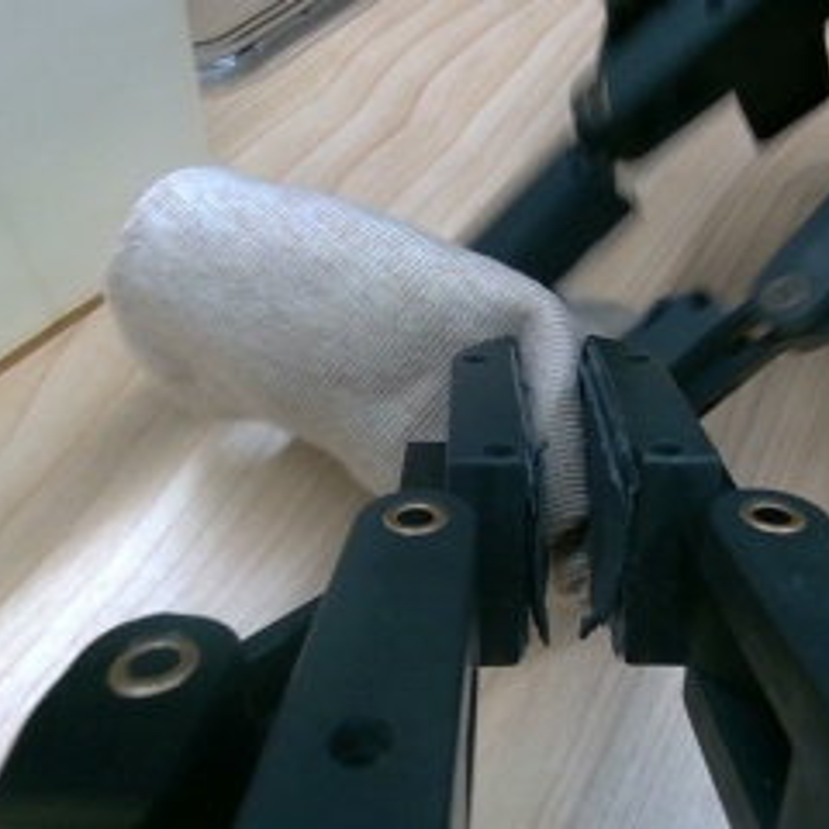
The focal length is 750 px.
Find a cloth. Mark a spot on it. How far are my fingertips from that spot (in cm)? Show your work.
Where the fingertips would meet: pixel (564, 428), depth ≈ 11.2 cm
Cloth: pixel (302, 312), depth ≈ 9.4 cm
Ahead = object depth - fingertip depth = 9.4 - 11.2 = -1.8 cm
Right of the fingertips ≈ -3.4 cm
Down from the fingertips ≈ -1.5 cm
Straight-line distance = √(ahead² + right² + down²) = √((-1.8)² + (-3.4)² + (-1.5)²) = 4.1 cm
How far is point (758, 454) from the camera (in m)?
0.158
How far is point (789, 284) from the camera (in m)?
0.110
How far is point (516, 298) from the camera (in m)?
0.094
